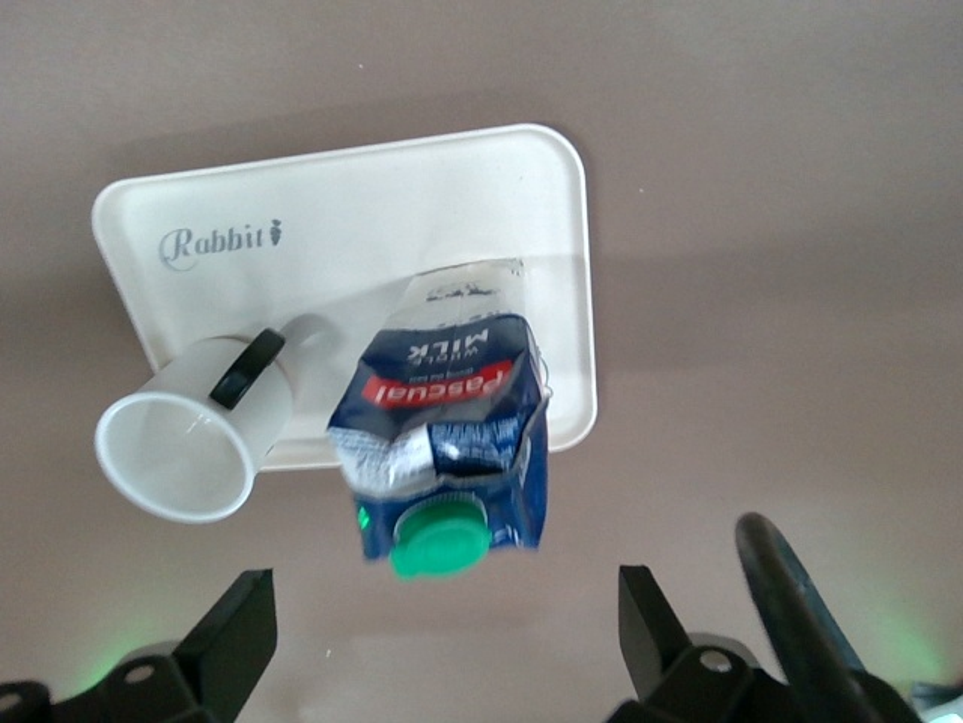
Question: Sideways distance, fingertips to the tray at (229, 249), in mm?
Answer: 152mm left

Question: How deep is the tray relative to the fingertips, in the gripper's pointing direction, in mm?
Answer: 226mm

Question: Where is the white cup left-right relative to the gripper fingers, and how far, in mm?
Answer: 189mm left

Question: vertical offset of the tray from the tool axis in the tool frame, in mm?
Answer: 108mm up

Question: What's the forward offset of the white cup from the fingertips along the tool axis, in mm?
Answer: 228mm

